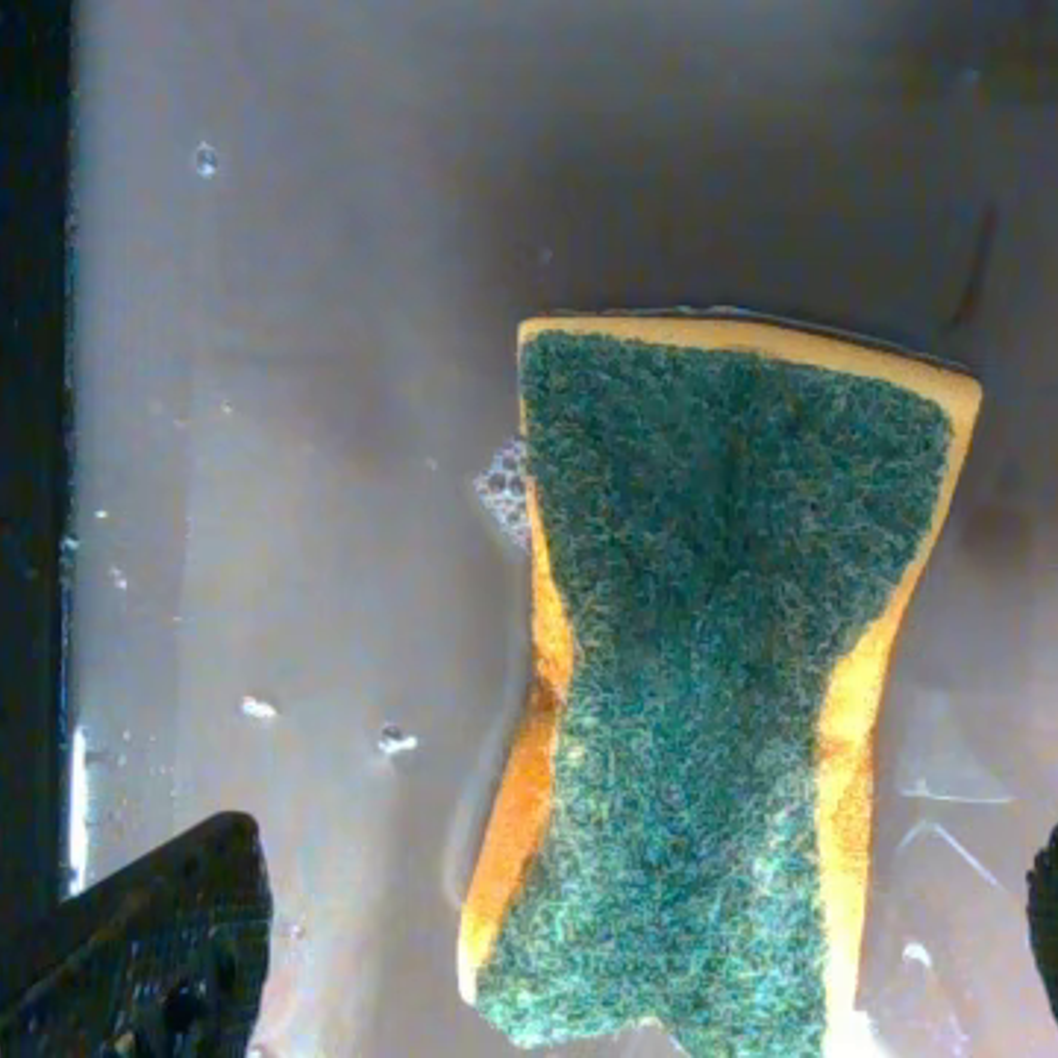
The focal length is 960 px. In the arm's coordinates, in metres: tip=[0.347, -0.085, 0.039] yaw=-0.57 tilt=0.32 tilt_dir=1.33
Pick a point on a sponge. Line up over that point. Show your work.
Sponge: pixel (745, 445)
Going straight down, the gripper lands at: (661, 791)
Offset right in the image ~ 0.009 m
Offset up in the image ~ 0.041 m
Image right, in the arm's axes = (cos(yaw), sin(yaw)) = (cos(-0.57), sin(-0.57)) = (0.842, -0.540)
Image up, in the arm's axes = (-sin(yaw), cos(yaw)) = (0.540, 0.842)
Move = offset right * image right + offset up * image up = 0.009 * (0.842, -0.540) + 0.041 * (0.540, 0.842) = (0.030, 0.030) m
Target = tip + move = (0.347, -0.085) + (0.030, 0.030) = (0.377, -0.055) m
Length of the move = sqrt(0.030**2 + 0.030**2) = 0.042 m
Already lined up (within 0.02 m)? 0.042 >= 0.02, so no
